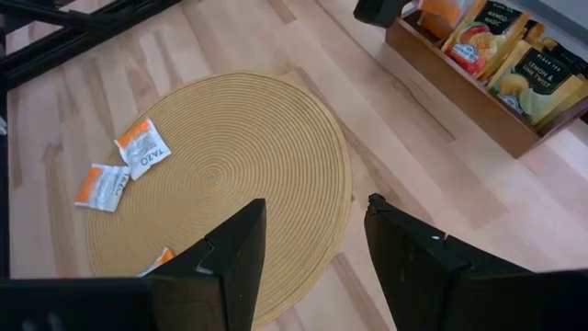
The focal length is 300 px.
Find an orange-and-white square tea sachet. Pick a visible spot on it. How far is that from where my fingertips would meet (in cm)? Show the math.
Where the fingertips would meet: at (321, 214), depth ≈ 10.9 cm
Orange-and-white square tea sachet: at (143, 148), depth ≈ 43.8 cm
Ahead = object depth − fingertip depth = 43.8 − 10.9 = 32.9 cm
Right of the fingertips ≈ -23.0 cm
Down from the fingertips ≈ -4.0 cm
Straight-line distance = √(ahead² + right² + down²) = √(32.9² + (-23.0)² + (-4.0)²) = 40.3 cm
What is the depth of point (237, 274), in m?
0.069
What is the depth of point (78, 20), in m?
0.534
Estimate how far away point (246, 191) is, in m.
0.382
